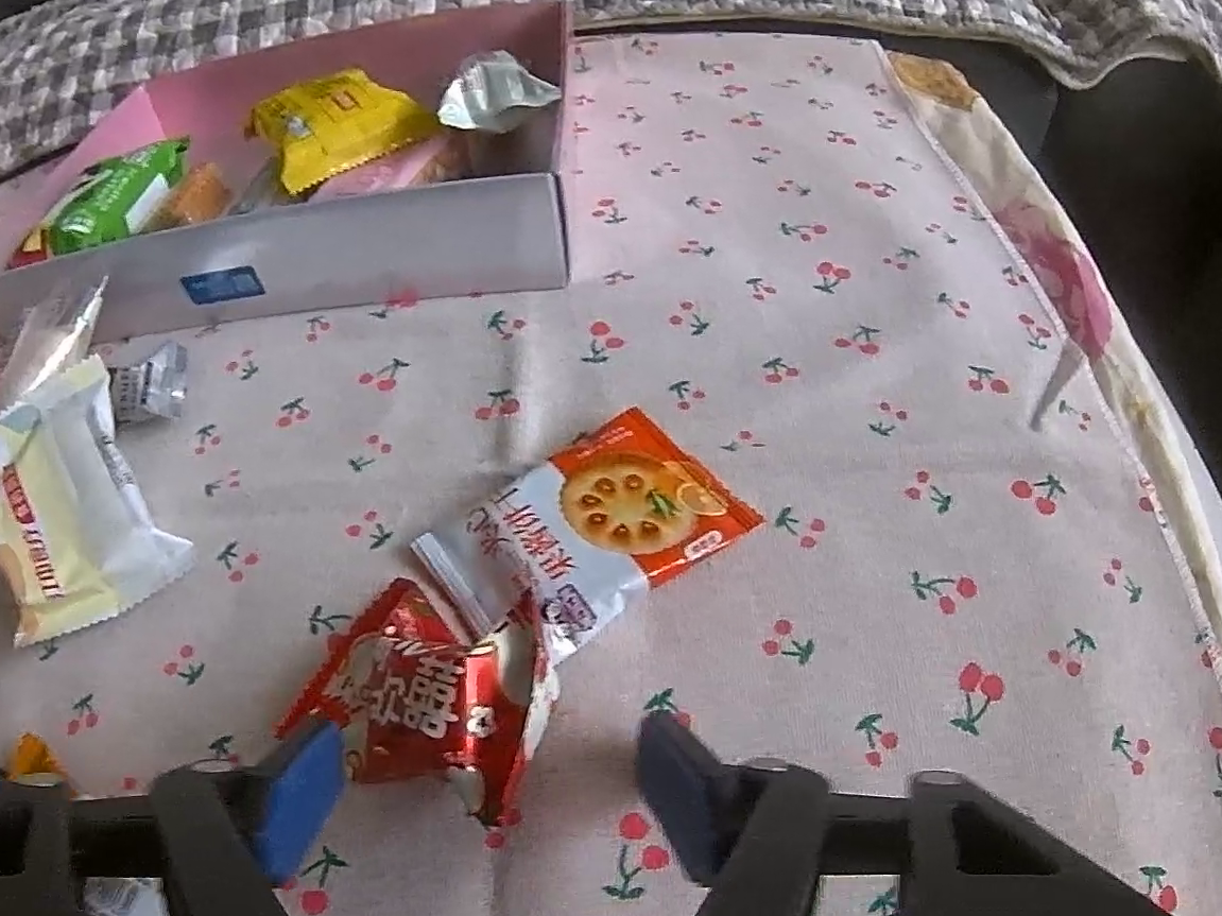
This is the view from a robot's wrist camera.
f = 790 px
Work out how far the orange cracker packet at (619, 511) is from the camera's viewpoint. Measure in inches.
Roughly 7.5 inches.
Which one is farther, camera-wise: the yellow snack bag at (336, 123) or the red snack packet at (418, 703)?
The yellow snack bag.
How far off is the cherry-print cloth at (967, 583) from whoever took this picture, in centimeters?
Roughly 17.2 centimeters.
